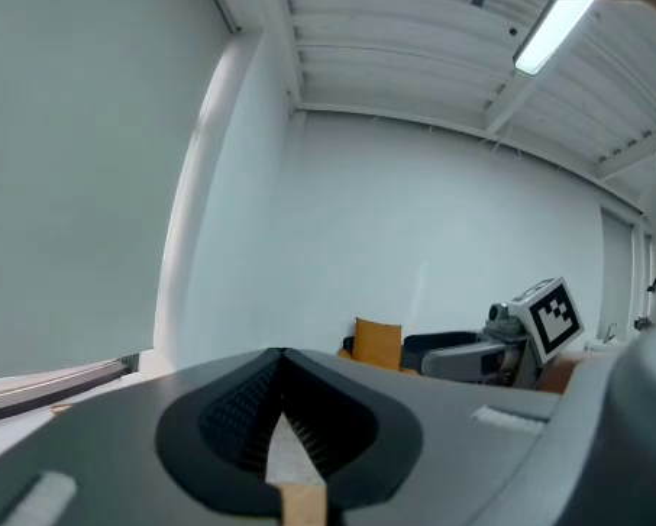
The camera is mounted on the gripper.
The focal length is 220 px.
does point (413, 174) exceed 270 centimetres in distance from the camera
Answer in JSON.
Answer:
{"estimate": false}
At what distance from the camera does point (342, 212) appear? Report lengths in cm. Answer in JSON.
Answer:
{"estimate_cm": 192.2}
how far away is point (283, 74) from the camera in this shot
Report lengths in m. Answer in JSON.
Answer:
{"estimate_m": 1.443}
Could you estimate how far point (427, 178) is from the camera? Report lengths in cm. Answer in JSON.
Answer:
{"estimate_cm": 195.1}
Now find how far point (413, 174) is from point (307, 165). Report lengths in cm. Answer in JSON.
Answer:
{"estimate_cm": 99.8}
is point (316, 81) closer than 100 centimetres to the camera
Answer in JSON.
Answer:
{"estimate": false}
